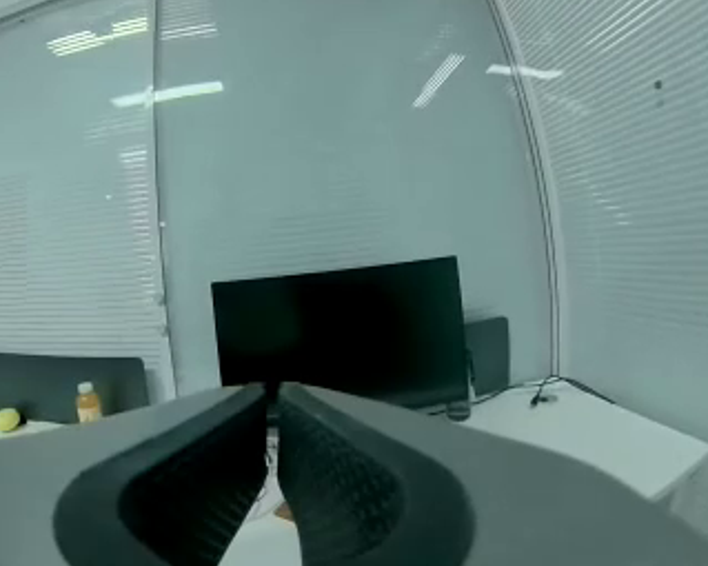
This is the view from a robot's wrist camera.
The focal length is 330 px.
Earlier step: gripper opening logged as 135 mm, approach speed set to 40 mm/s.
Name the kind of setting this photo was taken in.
An office-like indoor room

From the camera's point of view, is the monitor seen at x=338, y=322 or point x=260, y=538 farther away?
The monitor seen at x=338, y=322

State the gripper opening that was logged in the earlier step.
135 mm

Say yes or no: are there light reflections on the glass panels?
Yes, there are.

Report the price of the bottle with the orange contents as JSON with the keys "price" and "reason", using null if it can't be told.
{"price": null, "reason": "The photo doesn't show what the bottle cost."}

